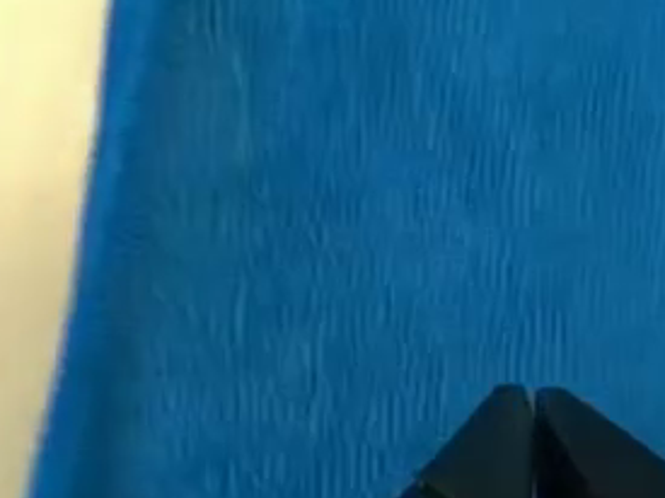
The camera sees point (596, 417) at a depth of 89 mm.
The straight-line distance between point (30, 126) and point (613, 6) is 97 mm.
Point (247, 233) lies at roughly 126 mm from the camera.
